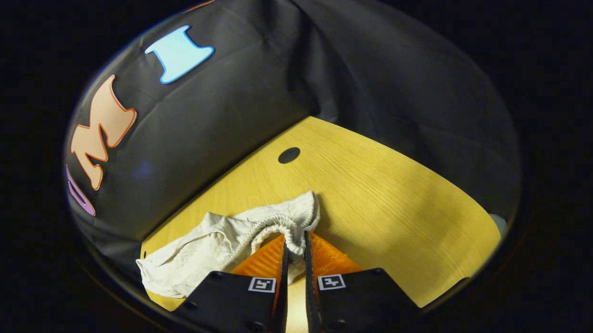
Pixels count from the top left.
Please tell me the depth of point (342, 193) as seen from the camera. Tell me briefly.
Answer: Roughly 217 mm from the viewpoint.
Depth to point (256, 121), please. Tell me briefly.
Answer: 376 mm from the camera.
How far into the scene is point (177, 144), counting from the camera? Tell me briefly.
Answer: It's about 291 mm away.
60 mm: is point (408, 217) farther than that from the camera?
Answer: Yes
